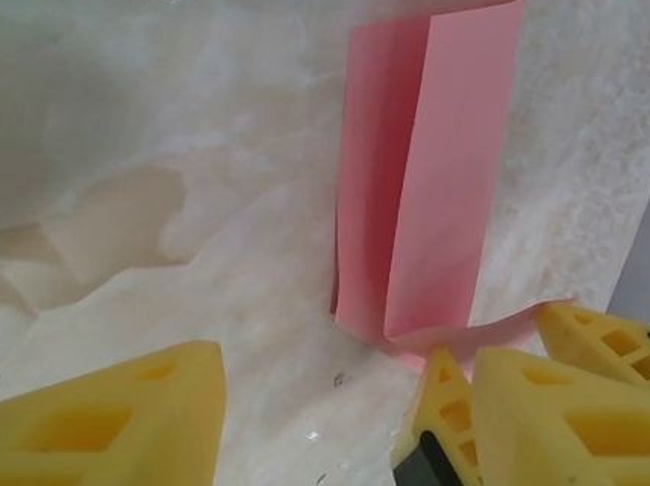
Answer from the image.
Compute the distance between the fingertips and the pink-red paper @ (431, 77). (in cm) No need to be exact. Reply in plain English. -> The gap between the jaw tips and the pink-red paper is about 11 centimetres.
